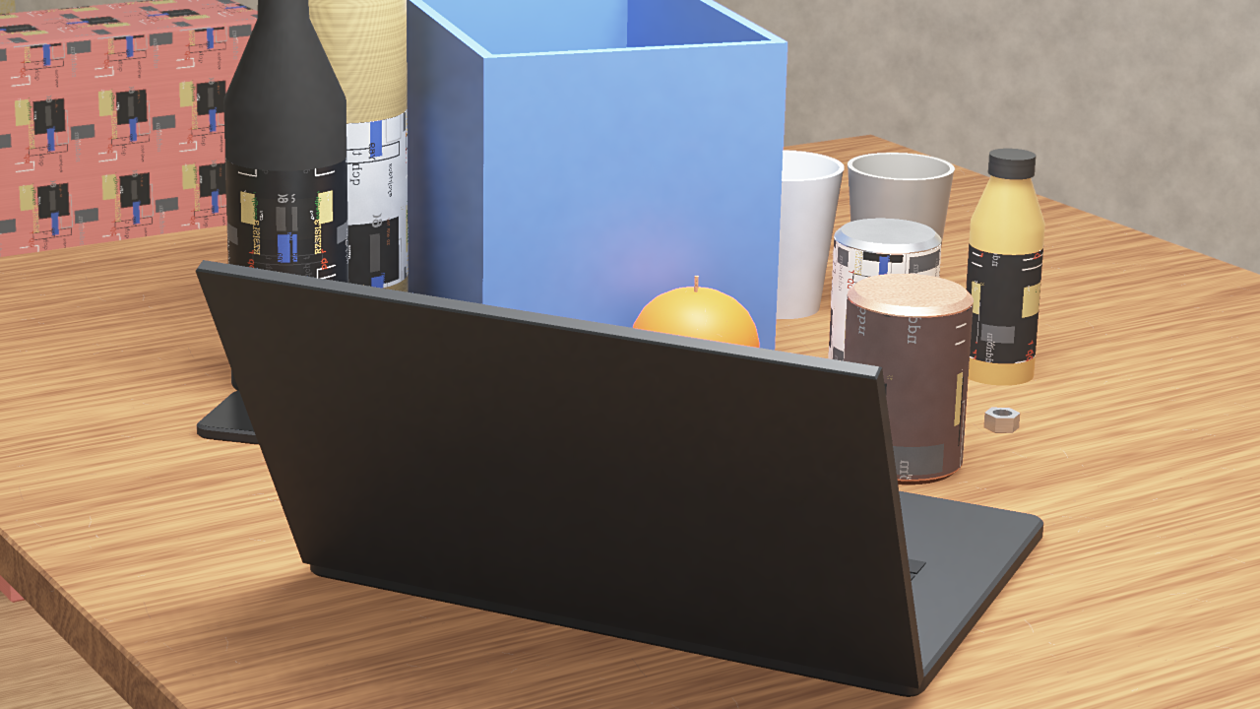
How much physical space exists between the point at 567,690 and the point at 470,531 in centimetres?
10.1

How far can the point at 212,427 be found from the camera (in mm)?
1617

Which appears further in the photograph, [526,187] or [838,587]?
[526,187]

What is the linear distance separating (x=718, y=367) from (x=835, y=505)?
0.09 m

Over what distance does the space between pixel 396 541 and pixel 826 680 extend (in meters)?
0.23

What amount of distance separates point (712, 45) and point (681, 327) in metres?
0.18

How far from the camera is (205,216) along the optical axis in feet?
11.36

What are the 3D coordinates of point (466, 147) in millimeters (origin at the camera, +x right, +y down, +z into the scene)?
(-104, -131, 1690)

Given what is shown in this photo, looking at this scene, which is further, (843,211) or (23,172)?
(23,172)

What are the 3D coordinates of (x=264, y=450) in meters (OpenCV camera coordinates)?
(-0.187, 0.049, 1.368)

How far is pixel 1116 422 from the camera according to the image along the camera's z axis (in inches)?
66.27

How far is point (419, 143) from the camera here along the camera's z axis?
1804 mm

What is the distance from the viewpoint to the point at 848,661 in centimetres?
130.5

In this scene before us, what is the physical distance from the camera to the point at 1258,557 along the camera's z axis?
1.48 meters

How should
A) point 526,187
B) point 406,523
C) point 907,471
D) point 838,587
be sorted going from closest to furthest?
point 838,587, point 406,523, point 907,471, point 526,187

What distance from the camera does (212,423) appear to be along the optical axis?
1622mm

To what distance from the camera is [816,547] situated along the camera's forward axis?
4.108 feet
